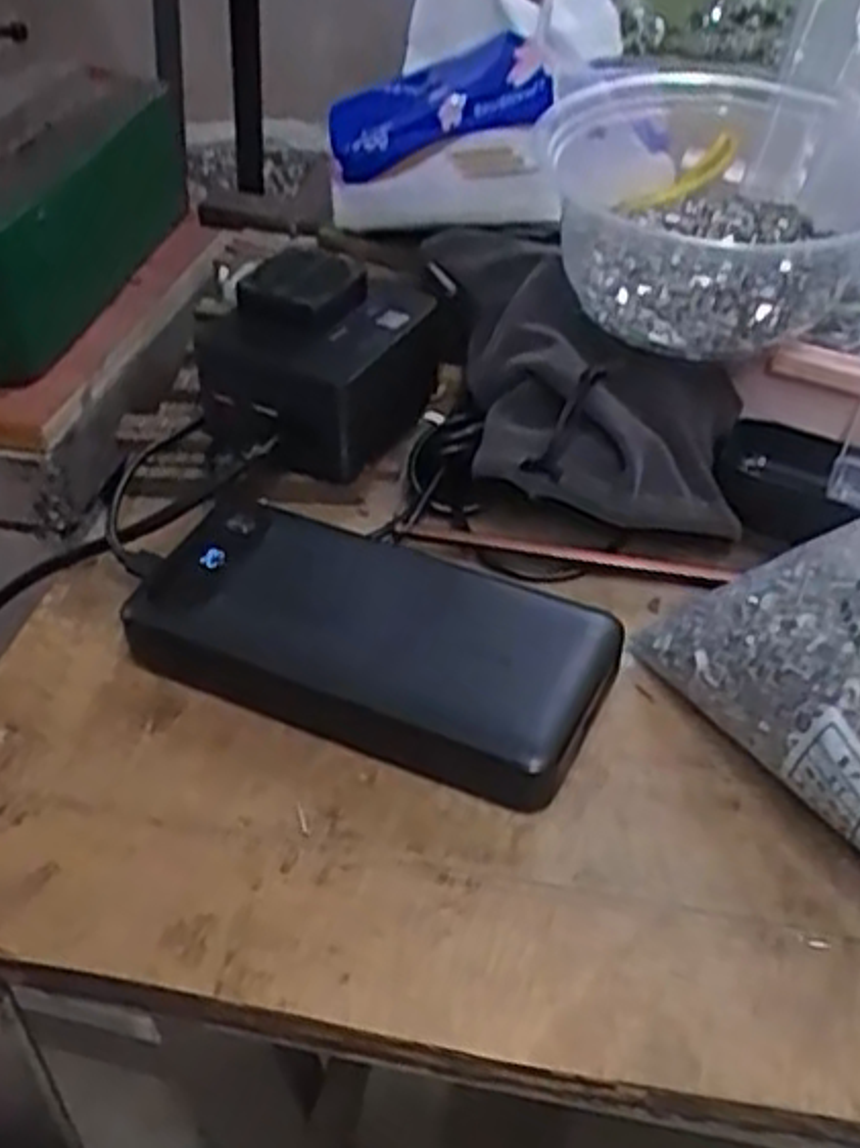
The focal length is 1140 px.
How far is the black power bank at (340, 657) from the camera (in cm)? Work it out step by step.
Opposite edges: (134, 590), (585, 739)
Actual size ≈ 15.8 cm
Size in pixels = √((585 − 134)² + (739 − 590)²) = 475 px
Distance from the camera = focal length × actual size ÷ size in pixels = 1140 × 15.8 ÷ 475 = 37.9 cm
